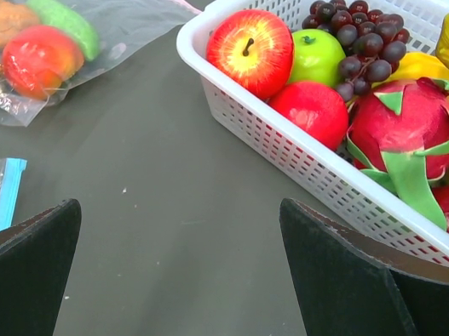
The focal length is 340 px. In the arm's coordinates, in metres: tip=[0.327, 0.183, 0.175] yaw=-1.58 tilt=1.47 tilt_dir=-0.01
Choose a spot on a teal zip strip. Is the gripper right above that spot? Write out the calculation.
Teal zip strip: at (14, 166)
Where the gripper would land: (173, 290)
Error right in the picture ≈ -0.143 m
Error up in the picture ≈ 0.093 m
Picture right, in the arm's axes = (cos(yaw), sin(yaw)) = (cos(-1.58), sin(-1.58)) = (-0.009, -1.000)
Picture up, in the arm's axes = (-sin(yaw), cos(yaw)) = (1.000, -0.009)
Move = error right * picture right + error up * picture up = -0.143 * (-0.009, -1.000) + 0.093 * (1.000, -0.009) = (0.094, 0.142) m
New position = tip + move = (0.327, 0.183) + (0.094, 0.142) = (0.421, 0.325) m
Distance to move = sqrt(0.094^2 + 0.142^2) = 0.170 m
Lined up (within 0.02 m)? 0.170 >= 0.02, so no
